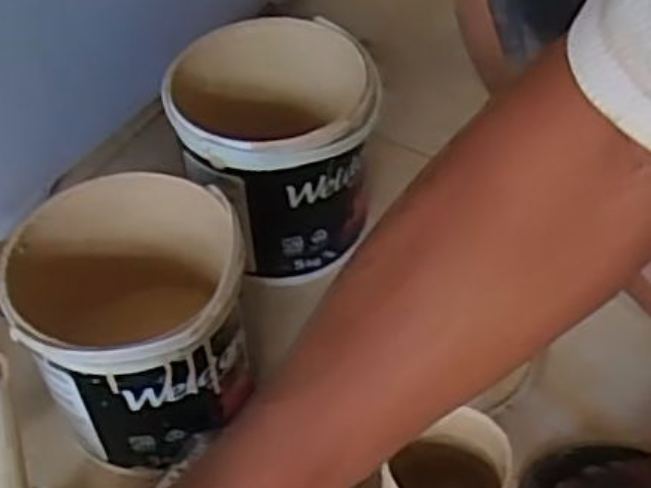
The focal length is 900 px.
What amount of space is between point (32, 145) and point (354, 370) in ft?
2.841

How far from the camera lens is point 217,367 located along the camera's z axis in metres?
0.668

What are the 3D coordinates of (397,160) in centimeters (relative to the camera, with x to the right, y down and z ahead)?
(7.5, -8.7, 93.7)

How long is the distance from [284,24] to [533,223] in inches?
20.78

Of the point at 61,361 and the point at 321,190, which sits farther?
the point at 321,190

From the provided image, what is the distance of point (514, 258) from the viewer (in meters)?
0.347

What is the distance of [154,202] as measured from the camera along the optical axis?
0.734 m

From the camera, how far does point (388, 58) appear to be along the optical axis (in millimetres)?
1121

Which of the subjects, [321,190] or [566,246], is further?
[321,190]

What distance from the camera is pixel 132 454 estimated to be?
71.4cm

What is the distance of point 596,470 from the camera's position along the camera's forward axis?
27.92 inches

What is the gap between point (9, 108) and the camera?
40.61 inches

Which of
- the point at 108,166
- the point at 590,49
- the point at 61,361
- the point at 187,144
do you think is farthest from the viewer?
the point at 108,166

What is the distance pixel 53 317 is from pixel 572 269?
0.530m

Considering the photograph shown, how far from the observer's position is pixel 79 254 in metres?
0.740

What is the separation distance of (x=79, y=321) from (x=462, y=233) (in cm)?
51.7

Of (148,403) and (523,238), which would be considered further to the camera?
(148,403)

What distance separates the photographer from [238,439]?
1.167ft

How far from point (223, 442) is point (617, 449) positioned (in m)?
0.477

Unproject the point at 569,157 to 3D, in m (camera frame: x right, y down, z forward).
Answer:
(0.091, -0.032, 0.341)

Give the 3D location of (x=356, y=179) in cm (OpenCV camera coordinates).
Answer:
(2.7, -5.8, 81.0)

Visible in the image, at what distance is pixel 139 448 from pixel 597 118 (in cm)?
48.1

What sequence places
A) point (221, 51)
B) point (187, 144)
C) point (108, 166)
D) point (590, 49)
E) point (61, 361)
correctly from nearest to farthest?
point (590, 49)
point (61, 361)
point (187, 144)
point (221, 51)
point (108, 166)
